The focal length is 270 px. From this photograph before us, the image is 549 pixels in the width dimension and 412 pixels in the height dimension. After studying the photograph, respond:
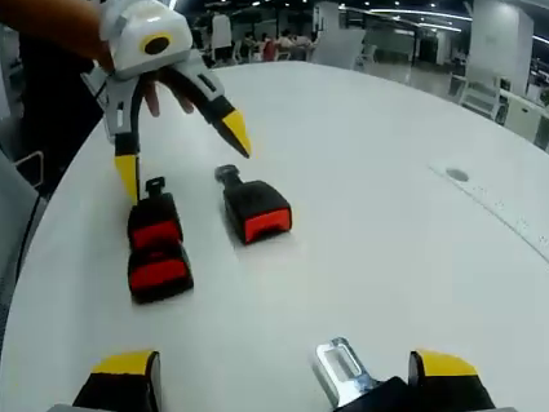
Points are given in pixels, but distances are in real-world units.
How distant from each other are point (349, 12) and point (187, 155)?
647.6 centimetres

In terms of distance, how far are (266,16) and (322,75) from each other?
5577 mm

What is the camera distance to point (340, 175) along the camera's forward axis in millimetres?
363

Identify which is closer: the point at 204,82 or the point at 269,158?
the point at 204,82

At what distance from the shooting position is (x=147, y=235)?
0.23 meters

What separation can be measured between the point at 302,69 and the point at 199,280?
4.478 ft

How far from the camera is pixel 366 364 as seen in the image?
15.0 cm

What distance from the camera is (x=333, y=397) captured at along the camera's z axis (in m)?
0.13

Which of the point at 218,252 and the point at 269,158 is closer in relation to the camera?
the point at 218,252

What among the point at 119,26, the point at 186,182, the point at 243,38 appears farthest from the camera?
the point at 243,38

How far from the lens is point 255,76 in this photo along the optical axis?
3.601 feet

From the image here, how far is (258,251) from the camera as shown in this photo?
24.4 cm

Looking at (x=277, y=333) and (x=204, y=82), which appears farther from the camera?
(x=204, y=82)

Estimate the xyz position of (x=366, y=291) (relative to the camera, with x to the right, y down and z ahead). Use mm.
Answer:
(74, 67, 202)

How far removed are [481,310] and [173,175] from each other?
40.6 centimetres

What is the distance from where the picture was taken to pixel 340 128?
0.52 meters

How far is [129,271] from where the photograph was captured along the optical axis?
187 millimetres

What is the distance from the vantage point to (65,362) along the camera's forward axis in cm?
14.0

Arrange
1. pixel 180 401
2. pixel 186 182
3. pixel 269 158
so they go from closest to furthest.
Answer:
1. pixel 180 401
2. pixel 186 182
3. pixel 269 158

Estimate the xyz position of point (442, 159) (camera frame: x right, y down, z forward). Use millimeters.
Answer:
(301, -92, 423)

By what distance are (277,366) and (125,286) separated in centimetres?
14.9

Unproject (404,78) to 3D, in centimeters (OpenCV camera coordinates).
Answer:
(250.6, -256.2, 448.5)

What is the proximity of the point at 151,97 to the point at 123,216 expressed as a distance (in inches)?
5.86
